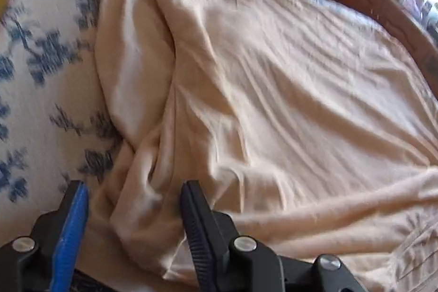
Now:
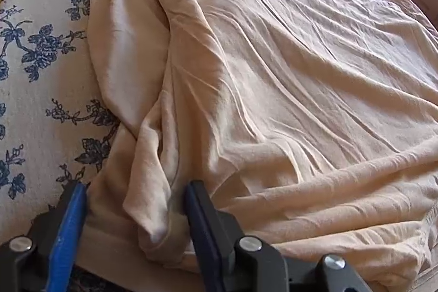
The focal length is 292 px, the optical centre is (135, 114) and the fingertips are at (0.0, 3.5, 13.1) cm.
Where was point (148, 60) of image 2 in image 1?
[153, 81]
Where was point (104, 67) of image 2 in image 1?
[111, 82]
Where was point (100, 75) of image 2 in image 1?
[106, 89]
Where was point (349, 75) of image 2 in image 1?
[336, 114]
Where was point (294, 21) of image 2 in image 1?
[291, 57]
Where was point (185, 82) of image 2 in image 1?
[187, 105]
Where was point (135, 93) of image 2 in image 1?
[138, 112]
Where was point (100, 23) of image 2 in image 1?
[108, 37]
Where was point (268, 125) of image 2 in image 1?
[259, 154]
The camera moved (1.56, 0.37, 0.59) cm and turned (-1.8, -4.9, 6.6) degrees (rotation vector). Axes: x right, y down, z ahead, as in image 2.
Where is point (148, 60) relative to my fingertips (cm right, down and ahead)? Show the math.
Match in image 1: (153, 81)
Lens distortion: small
With the camera's turn undone = (153, 81) rotated by (1.8, 4.9, -6.6) degrees = (174, 68)
Shift in x = 174 − 148 = 26 px
Pixels from centre = 174 − 135 = 39 px
Depth = (focal length × move right − pixels from centre × move ahead) / shift = (292 × 1.56 − 39 × 0.59) / 26 = (455.52 − 23.01) / 26 = 432.51 / 26 = 16.6 cm
Right of the camera = (x − centre x) × depth / focal length = (148 − 135) × 16.6 / 292 = 0.7 cm
Down from the camera = (y − centre y) × depth / focal length = (60 − 114) × 16.6 / 292 = -3.1 cm
Offset = (right, down, depth) − fingertips = (0.7, -3.1, 16.6) − (0.0, 3.5, 13.1) = (0.7, -6.6, 3.5) cm
Between the fingers? no
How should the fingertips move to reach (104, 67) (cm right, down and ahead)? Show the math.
Match in image 1: (111, 82)
Lens distortion: small
With the camera's turn undone = (111, 82) rotated by (1.8, 4.9, -6.6) degrees = (132, 74)
Shift in x = 132 − 104 = 28 px
Pixels from centre = 132 − 135 = -3 px
Depth = (focal length × move right − pixels from centre × move ahead) / shift = (292 × 1.56 − (-3) × 0.59) / 28 = (455.52 − (-1.77)) / 28 = 457.29 / 28 = 16.3 cm
Right of the camera = (x − centre x) × depth / focal length = (104 − 135) × 16.3 / 292 = -1.7 cm
Down from the camera = (y − centre y) × depth / focal length = (67 − 114) × 16.3 / 292 = -2.6 cm
Offset = (right, down, depth) − fingertips = (-1.7, -2.6, 16.3) − (0.0, 3.5, 13.1) = (-1.7, -6.1, 3.2) cm
Between the fingers? no
